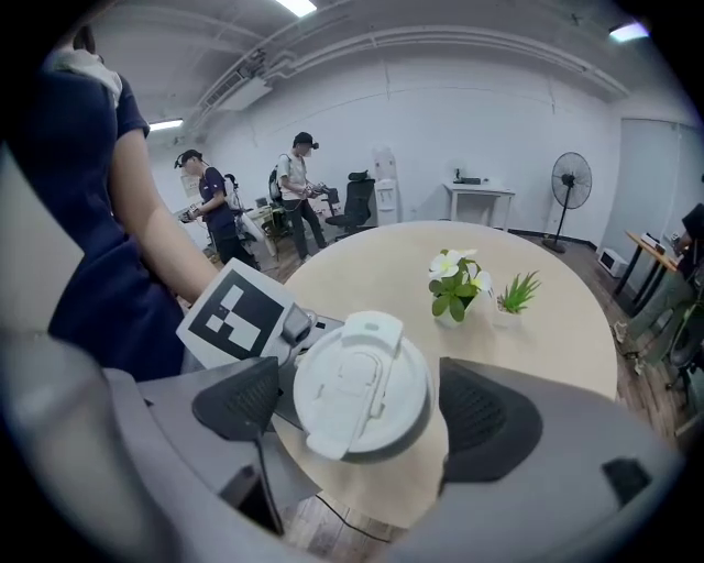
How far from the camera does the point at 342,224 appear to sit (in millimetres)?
2299

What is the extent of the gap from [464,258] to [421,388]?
23.3 centimetres

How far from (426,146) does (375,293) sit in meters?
2.417

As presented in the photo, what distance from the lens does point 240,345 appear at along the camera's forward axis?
0.097 metres

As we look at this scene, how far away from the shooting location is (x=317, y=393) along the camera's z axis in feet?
0.259

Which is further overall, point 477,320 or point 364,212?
point 364,212

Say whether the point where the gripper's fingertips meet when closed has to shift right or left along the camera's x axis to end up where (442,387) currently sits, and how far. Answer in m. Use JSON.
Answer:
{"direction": "right", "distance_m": 0.050}

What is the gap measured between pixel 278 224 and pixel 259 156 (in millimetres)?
1419

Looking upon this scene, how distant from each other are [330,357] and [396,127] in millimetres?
2724

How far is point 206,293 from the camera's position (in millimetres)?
89

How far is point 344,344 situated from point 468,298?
0.839 ft

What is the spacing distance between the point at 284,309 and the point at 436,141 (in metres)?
2.658

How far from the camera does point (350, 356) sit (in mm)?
92

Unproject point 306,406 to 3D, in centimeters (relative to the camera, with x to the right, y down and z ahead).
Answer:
(-2.6, 6.7, 7.3)

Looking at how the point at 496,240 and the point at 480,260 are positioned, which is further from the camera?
the point at 496,240

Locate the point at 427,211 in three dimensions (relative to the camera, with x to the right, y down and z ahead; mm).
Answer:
(1062, -1006, 2264)

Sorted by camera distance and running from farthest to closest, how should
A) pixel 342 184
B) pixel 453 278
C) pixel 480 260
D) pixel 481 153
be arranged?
pixel 342 184, pixel 481 153, pixel 480 260, pixel 453 278

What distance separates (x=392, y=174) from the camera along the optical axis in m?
2.095

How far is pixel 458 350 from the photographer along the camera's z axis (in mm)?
258

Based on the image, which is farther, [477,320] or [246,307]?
[477,320]

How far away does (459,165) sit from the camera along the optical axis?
1.760m

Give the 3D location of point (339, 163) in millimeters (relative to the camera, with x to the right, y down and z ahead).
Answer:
(-254, -1791, 2258)

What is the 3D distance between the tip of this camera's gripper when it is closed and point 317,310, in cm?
31.5

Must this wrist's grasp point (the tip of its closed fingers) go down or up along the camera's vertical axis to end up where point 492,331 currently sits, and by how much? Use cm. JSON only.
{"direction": "down", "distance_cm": 5.0}

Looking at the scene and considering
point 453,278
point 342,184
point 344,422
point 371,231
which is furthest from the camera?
point 342,184

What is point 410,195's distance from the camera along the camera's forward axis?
87.03 inches

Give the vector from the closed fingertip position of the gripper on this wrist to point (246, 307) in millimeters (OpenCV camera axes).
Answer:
(-72, -33, 1)
